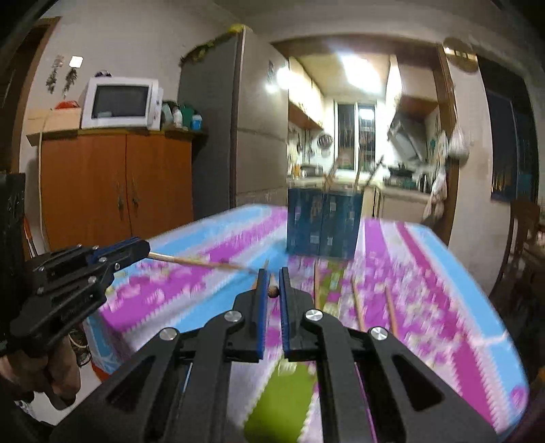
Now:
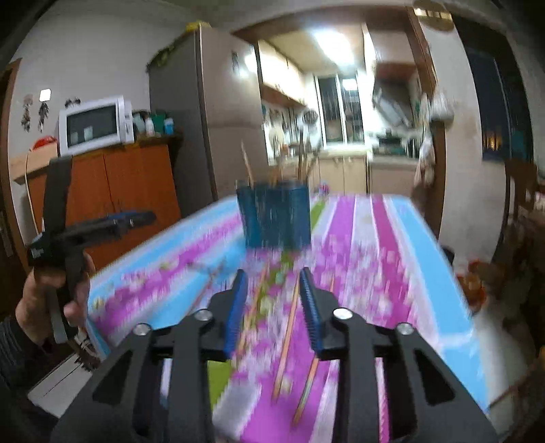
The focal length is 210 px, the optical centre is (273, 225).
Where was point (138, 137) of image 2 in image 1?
[164, 126]
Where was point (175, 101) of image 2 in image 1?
[205, 99]
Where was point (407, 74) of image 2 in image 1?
[427, 110]
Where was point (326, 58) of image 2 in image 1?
[349, 85]
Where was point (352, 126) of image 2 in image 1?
[364, 155]
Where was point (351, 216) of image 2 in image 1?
[381, 236]
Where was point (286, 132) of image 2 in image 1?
[300, 152]
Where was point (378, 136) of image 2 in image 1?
[390, 168]
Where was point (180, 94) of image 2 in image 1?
[213, 93]
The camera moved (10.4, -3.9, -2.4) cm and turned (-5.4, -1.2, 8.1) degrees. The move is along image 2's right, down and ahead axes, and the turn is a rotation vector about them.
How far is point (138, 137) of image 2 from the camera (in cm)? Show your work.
In image 1: (164, 126)
Lens distortion: too large to triangulate
Depth ≈ 86.3 cm
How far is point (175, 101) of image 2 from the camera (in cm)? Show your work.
In image 1: (205, 99)
Lens distortion: too large to triangulate
Depth ≈ 101.5 cm
